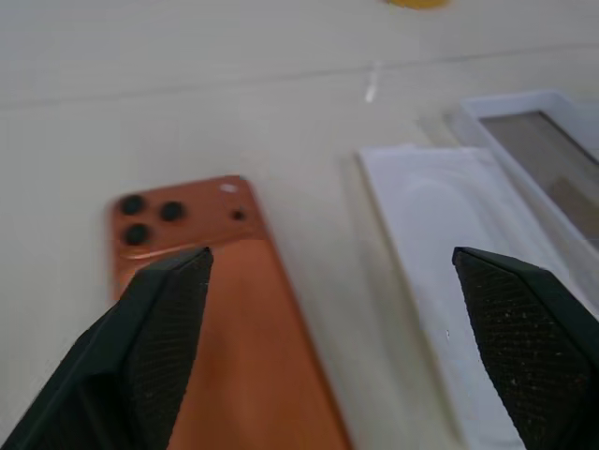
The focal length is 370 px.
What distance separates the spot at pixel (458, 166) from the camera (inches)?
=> 9.3 inches
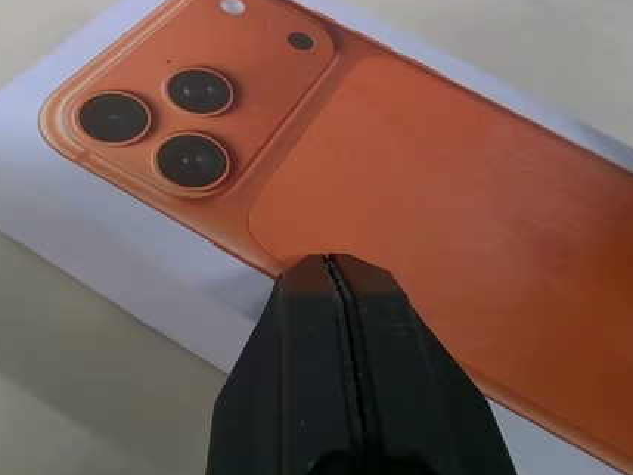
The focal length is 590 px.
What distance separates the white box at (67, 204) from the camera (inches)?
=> 3.9 inches
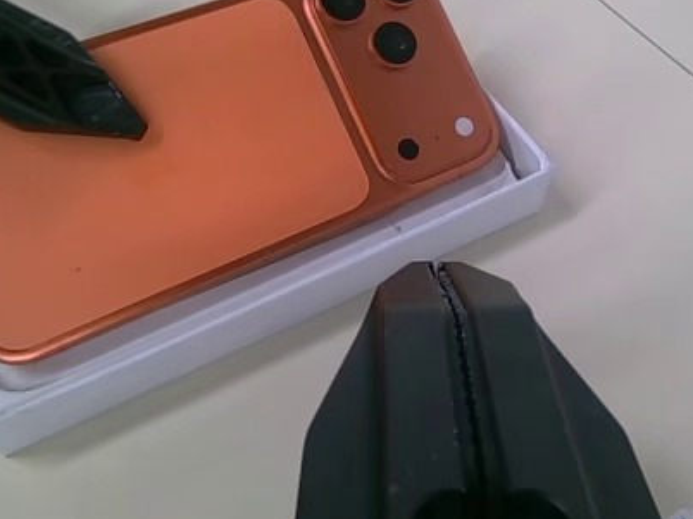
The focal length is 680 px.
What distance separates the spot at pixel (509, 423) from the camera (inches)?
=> 2.5 inches
